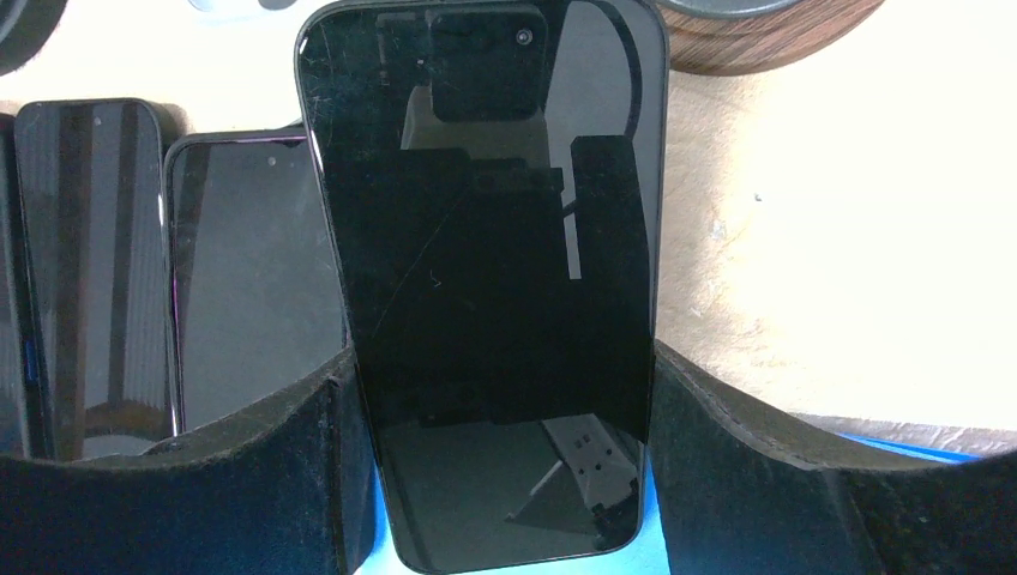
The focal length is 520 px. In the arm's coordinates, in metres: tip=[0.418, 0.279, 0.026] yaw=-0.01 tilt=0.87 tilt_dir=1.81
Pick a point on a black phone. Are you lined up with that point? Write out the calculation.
Black phone: pixel (256, 296)
Where the gripper would land if lowered vertically: (512, 349)
Offset right in the picture ≈ -0.091 m
Offset up in the picture ≈ 0.014 m
Picture right, in the arm's axes = (cos(yaw), sin(yaw)) = (cos(-0.01), sin(-0.01)) = (1.000, -0.010)
Picture up, in the arm's axes = (-sin(yaw), cos(yaw)) = (0.010, 1.000)
Move = offset right × picture right + offset up × picture up = -0.091 × (1.000, -0.010) + 0.014 × (0.010, 1.000) = (-0.091, 0.015) m
Target = tip + move = (0.418, 0.279) + (-0.091, 0.015) = (0.327, 0.294) m
Distance to move = √((-0.091)² + 0.015²) = 0.092 m
Lined up (within 0.02 m)? 0.092 ≥ 0.02, so no
